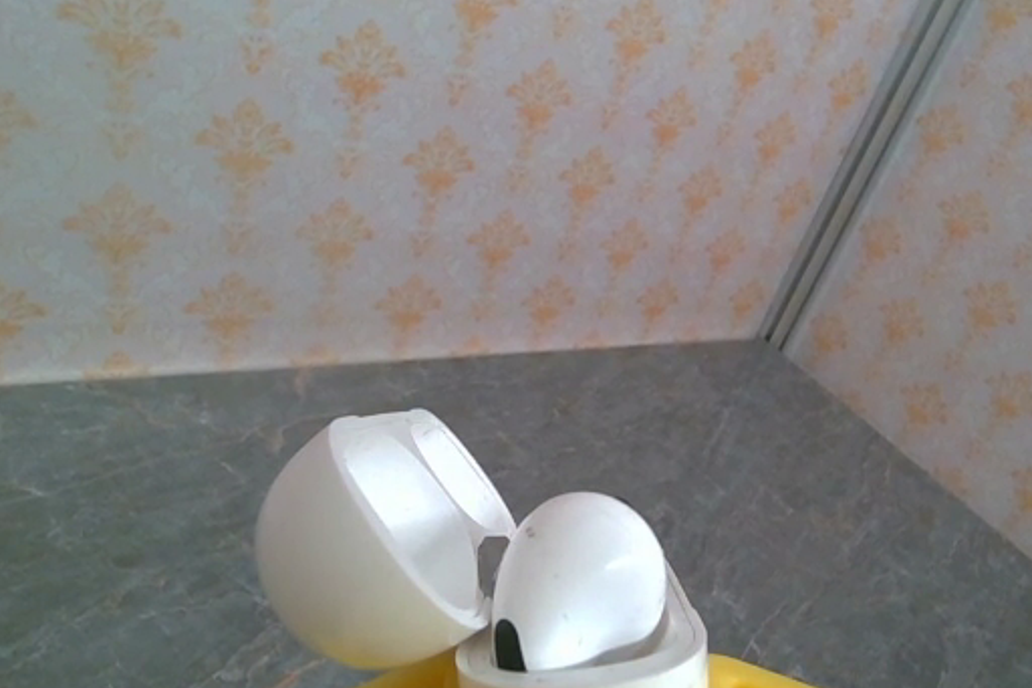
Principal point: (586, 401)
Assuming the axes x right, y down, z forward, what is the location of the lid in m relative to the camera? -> (-0.015, 0.009, 0.057)
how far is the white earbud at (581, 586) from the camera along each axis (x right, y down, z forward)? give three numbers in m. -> (0.000, 0.015, 0.063)
